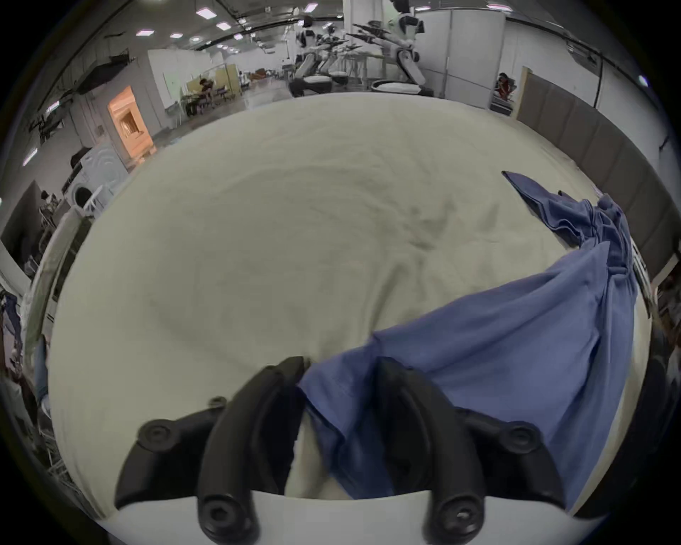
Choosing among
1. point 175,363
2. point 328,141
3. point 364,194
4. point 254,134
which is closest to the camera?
point 175,363

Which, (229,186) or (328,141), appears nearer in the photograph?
(229,186)

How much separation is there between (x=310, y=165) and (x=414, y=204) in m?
0.13

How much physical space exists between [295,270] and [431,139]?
0.30 m

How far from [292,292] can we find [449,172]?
8.77 inches

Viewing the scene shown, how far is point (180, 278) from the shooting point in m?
0.14

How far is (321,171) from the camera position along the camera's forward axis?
0.667 ft

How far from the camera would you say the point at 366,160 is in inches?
8.42

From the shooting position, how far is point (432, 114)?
36.5 cm

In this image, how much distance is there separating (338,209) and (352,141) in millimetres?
158

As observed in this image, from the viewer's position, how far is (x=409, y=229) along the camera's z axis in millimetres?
152

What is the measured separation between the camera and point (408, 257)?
138 millimetres

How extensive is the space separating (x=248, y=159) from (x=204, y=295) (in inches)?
8.57

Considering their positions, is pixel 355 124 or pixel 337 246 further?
pixel 355 124

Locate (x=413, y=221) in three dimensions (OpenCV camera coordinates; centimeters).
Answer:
(6.0, -4.3, 15.6)

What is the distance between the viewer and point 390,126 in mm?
288

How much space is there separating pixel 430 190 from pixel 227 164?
0.28 metres

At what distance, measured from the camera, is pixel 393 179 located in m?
0.19

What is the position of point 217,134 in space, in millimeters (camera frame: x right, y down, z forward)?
(-316, -357, 373)

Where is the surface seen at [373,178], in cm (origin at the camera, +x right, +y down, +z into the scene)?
(3.4, -9.8, 19.1)

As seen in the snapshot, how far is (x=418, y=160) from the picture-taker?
0.21 m

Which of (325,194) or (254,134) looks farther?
(254,134)

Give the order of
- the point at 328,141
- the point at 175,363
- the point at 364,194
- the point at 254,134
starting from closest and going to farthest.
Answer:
1. the point at 175,363
2. the point at 364,194
3. the point at 328,141
4. the point at 254,134
